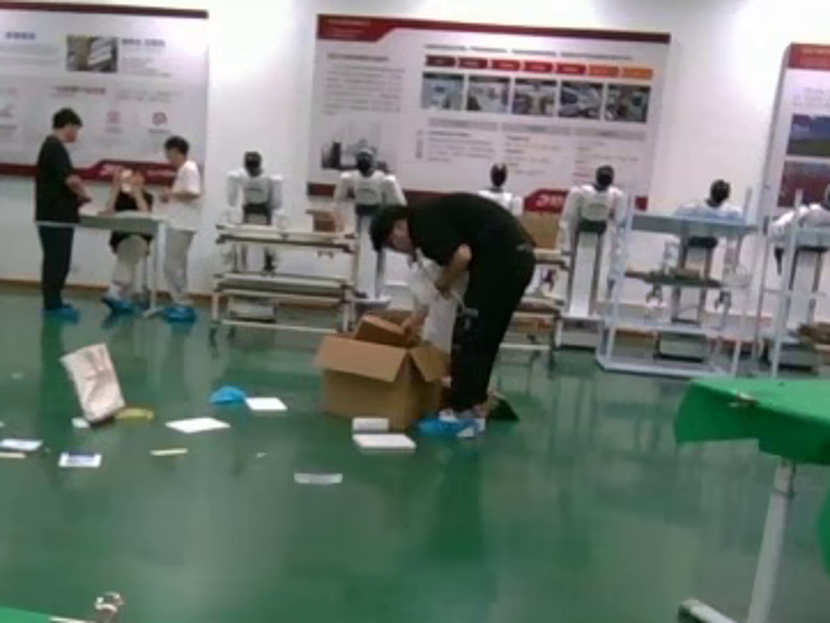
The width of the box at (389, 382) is two feet.
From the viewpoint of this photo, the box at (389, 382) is fourteen feet away.
